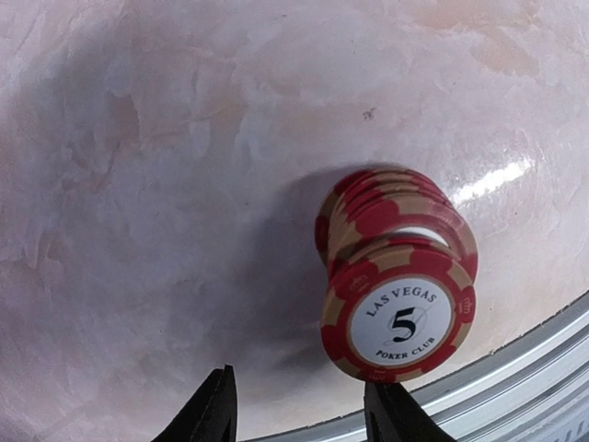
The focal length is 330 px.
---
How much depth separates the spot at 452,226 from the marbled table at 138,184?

1.1 inches.

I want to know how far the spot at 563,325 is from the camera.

4.3 inches.

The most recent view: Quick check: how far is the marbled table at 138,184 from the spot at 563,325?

7.4 inches.

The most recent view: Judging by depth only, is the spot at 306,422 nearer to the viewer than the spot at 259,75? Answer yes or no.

No.

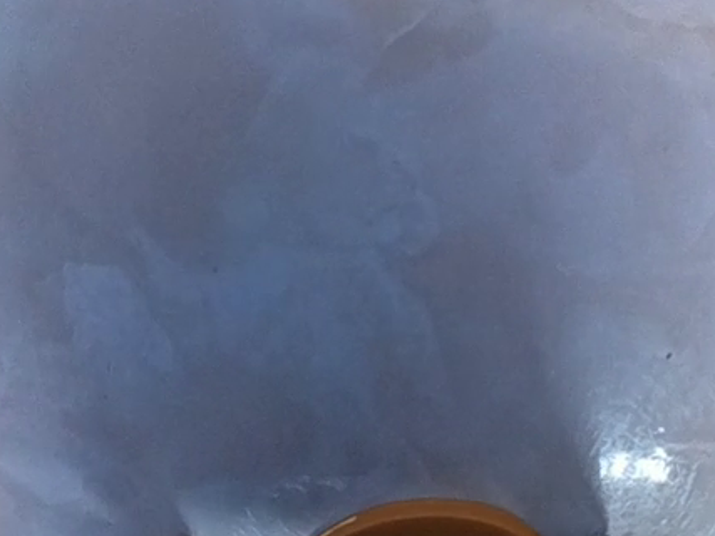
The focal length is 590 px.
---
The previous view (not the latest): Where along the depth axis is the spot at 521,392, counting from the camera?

4.7 inches.

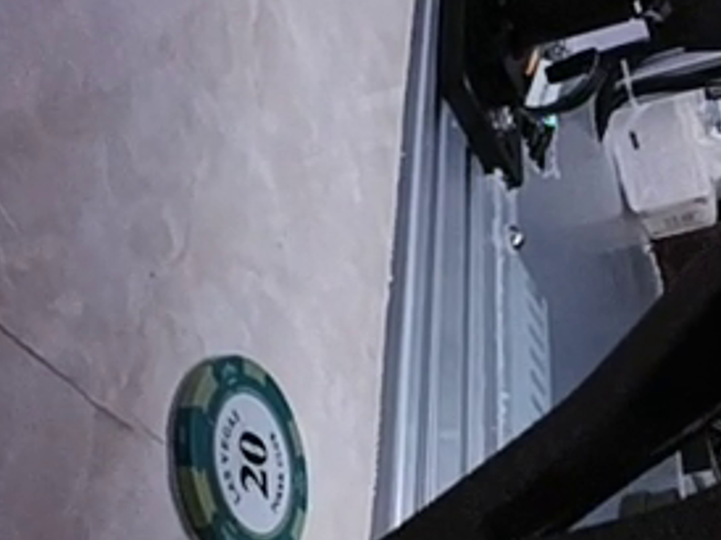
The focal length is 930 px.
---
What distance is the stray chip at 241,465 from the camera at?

6.4 inches.

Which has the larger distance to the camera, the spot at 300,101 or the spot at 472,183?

The spot at 472,183.

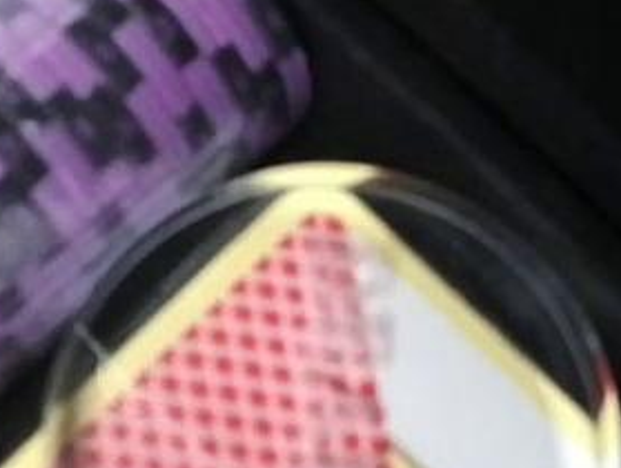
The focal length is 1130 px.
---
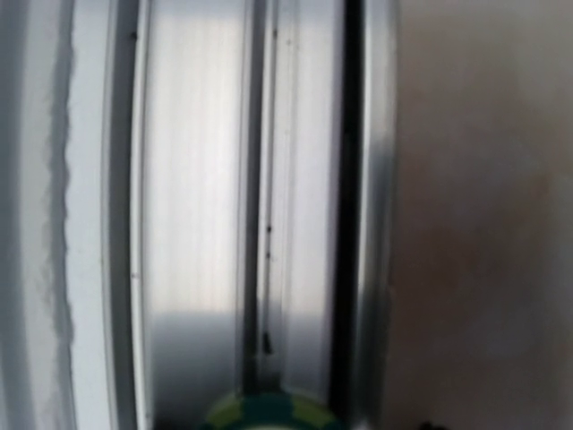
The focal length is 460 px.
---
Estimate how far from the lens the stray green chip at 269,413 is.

3.4 inches.

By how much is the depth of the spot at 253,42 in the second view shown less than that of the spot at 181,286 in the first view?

1.5 inches.

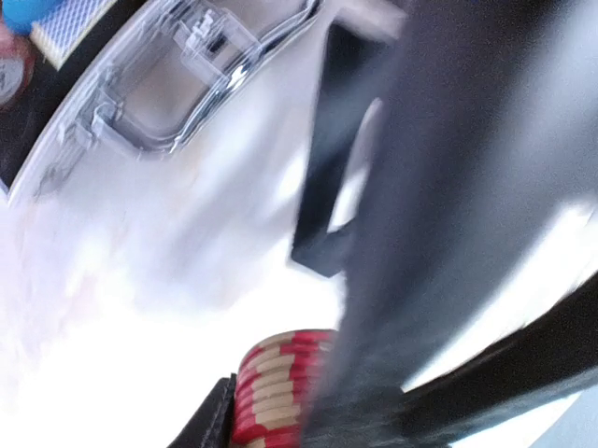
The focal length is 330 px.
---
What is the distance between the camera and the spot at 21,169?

3.7 inches.

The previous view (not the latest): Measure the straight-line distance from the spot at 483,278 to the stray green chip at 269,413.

2.0 inches.

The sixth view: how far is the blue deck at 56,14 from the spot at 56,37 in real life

0.4 inches.

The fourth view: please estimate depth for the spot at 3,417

4.8 inches.

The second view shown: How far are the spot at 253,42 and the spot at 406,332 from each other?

1.7 inches.

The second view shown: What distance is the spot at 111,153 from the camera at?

2.9 inches.

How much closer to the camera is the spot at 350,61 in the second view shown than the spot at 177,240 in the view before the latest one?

0.8 inches.

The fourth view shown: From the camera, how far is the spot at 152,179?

4.7 inches.

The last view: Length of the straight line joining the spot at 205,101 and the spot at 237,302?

3.4 inches.

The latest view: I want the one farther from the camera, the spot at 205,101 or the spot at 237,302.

The spot at 237,302.

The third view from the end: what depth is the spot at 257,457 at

4.7 inches.

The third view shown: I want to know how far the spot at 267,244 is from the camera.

7.7 inches.

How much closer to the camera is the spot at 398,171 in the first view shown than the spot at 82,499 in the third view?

1.4 inches.

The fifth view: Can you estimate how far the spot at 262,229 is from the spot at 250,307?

0.6 inches.

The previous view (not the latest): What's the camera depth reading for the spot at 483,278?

3.5 inches.

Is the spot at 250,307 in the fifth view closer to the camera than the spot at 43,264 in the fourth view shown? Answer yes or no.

Yes.

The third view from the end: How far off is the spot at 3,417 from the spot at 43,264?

0.8 inches.

